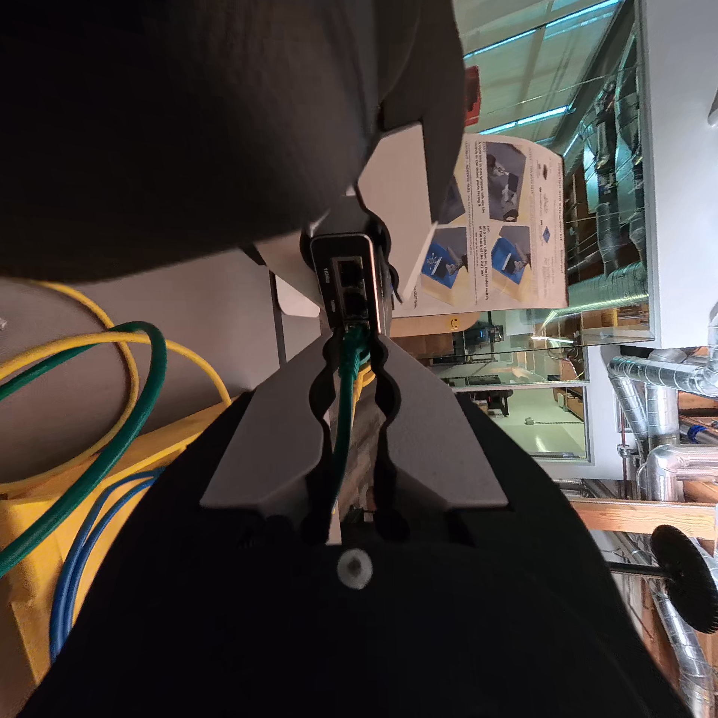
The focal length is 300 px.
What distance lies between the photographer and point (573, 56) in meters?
3.496

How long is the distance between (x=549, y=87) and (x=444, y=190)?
576.5 cm

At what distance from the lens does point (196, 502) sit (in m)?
0.065

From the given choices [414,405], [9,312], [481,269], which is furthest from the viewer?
[481,269]

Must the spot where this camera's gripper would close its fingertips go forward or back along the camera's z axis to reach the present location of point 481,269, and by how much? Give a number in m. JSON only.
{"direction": "forward", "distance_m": 0.341}

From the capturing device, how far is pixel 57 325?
239mm

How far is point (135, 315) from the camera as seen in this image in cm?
29.7

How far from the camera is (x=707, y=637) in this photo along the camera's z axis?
9.002 ft

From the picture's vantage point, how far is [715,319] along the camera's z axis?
2.002 metres

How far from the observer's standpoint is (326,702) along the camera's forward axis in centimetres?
3.8

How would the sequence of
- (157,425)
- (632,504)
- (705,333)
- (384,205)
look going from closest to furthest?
(384,205) < (157,425) < (705,333) < (632,504)

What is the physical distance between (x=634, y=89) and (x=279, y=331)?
4204 millimetres

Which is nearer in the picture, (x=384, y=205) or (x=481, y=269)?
(x=384, y=205)

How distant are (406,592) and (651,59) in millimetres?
3561

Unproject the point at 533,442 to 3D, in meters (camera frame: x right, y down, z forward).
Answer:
(2.414, 1.162, 4.168)

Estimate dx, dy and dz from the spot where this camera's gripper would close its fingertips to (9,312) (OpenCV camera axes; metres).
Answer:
(-0.246, -0.022, 0.060)

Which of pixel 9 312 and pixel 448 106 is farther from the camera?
pixel 9 312

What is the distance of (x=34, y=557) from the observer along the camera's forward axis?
17.9cm

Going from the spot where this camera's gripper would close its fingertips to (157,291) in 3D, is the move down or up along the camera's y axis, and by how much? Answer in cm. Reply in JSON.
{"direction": "up", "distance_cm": 6.0}

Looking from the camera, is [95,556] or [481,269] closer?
[95,556]

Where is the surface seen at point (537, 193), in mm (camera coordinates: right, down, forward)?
(308, -285, 520)

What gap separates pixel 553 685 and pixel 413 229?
0.132 m

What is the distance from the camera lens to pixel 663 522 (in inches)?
90.58

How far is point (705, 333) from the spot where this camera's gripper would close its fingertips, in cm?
315.4

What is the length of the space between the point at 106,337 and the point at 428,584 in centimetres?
25.1

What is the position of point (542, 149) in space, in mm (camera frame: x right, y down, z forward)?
(321, -367, 527)
